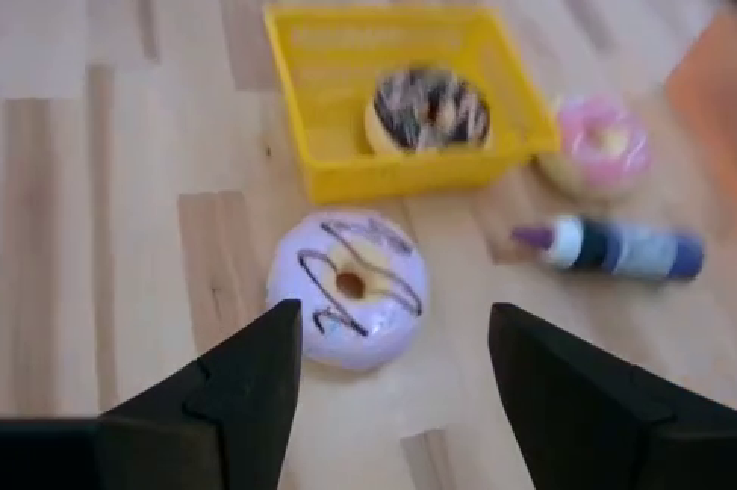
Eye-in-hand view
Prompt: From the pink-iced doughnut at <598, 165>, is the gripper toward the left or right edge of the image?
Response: Left

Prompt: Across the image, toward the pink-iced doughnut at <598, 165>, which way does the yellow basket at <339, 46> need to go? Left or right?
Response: Right

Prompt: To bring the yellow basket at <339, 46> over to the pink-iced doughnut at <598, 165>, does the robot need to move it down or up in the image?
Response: Down

